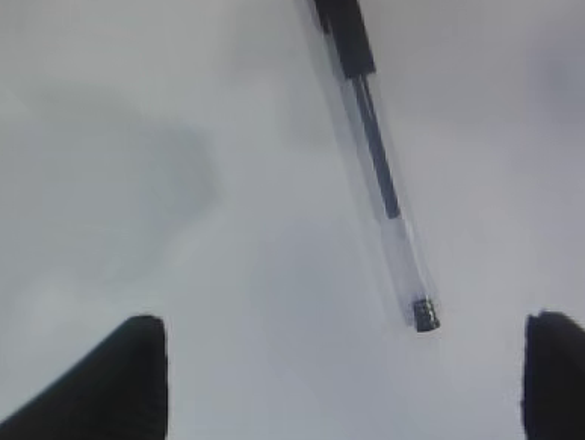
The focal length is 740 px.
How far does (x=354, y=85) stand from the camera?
23.5 cm

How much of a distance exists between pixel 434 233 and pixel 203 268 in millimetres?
75

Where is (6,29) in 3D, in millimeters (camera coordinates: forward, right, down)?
(227, -86, -57)

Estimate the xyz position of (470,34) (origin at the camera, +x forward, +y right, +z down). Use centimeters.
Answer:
(23.9, 5.9, -6.1)

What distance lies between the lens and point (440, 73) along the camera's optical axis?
0.238m

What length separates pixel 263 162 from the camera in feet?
0.768

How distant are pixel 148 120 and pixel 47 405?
14.9cm

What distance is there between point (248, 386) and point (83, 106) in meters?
0.100

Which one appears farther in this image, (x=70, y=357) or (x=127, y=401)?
(x=70, y=357)

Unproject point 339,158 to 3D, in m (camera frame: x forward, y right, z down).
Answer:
(0.236, 0.015, -0.020)

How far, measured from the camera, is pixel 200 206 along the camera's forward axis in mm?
233

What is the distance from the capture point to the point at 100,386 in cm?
9.7

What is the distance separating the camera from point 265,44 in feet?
0.765

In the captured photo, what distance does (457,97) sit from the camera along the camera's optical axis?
0.784 feet

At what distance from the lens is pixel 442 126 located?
0.239 meters

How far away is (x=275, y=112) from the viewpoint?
234mm

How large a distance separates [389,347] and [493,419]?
4.2 centimetres

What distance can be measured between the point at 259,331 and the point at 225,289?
0.055 feet

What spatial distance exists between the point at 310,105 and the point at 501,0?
0.073m

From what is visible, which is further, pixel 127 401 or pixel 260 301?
pixel 260 301
